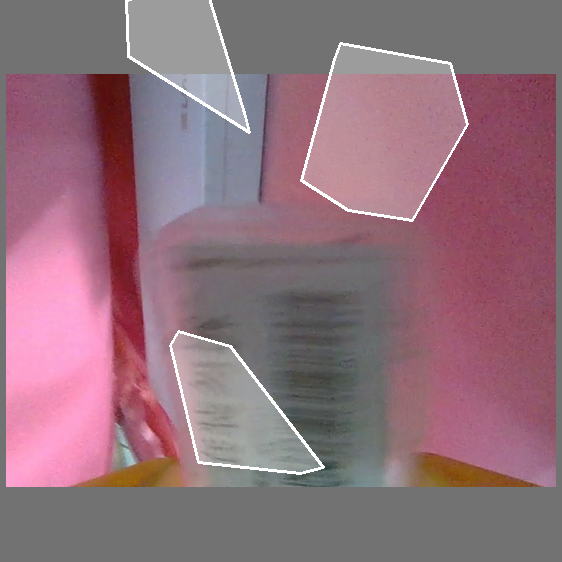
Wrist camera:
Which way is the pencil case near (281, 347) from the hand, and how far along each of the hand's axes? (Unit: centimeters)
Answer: 0.2 centimetres to the left, 3.4 centimetres up, 0.3 centimetres back.
